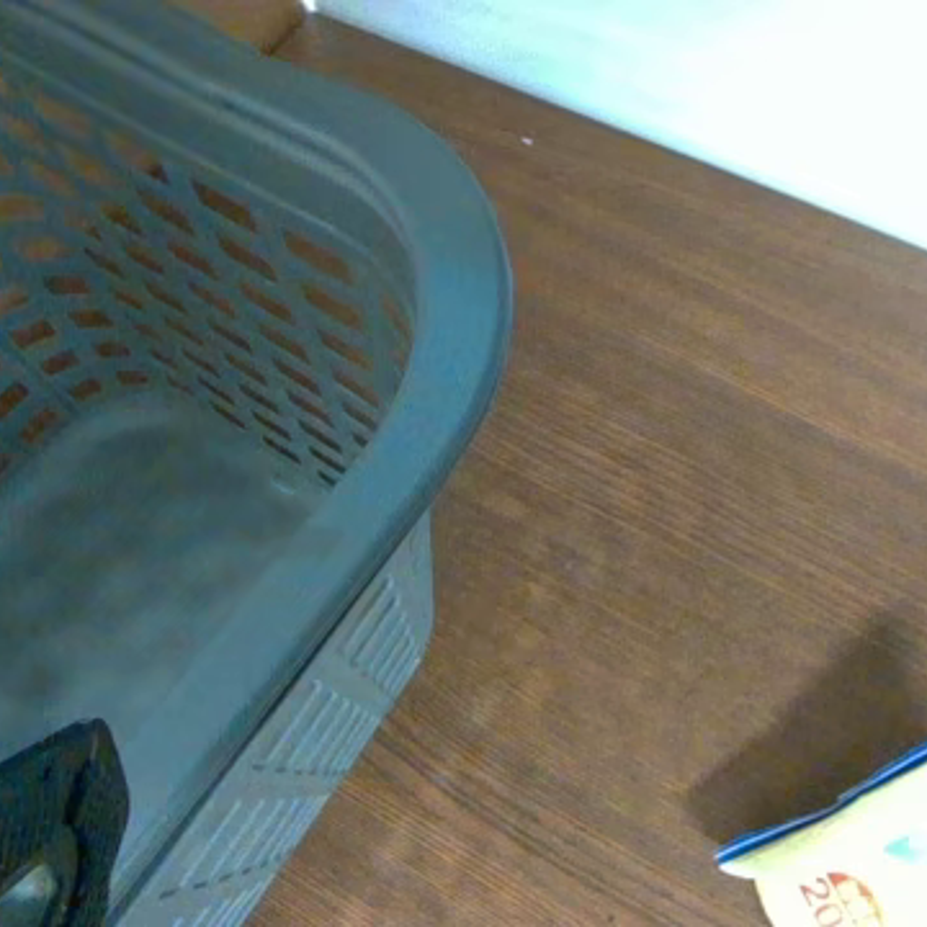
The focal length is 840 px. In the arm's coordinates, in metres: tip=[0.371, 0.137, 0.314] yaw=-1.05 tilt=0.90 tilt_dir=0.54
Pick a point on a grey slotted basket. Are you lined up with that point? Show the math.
Grey slotted basket: at (65, 215)
Going straight down, the gripper lands at: (555, 838)
Offset right in the picture: about -0.197 m
Offset up in the picture: about 0.225 m
Picture right, in the arm's axes = (cos(yaw), sin(yaw)) = (cos(-1.05), sin(-1.05)) = (0.498, -0.867)
Picture up, in the arm's axes = (-sin(yaw), cos(yaw)) = (0.867, 0.498)
Move = offset right * picture right + offset up * picture up = -0.197 * (0.498, -0.867) + 0.225 * (0.867, 0.498) = (0.097, 0.283) m
Goal = tip + move = (0.371, 0.137) + (0.097, 0.283) = (0.468, 0.420) m
Distance to move = sqrt(0.097^2 + 0.283^2) = 0.299 m
Lined up (within 0.02 m)? 0.299 >= 0.02, so no
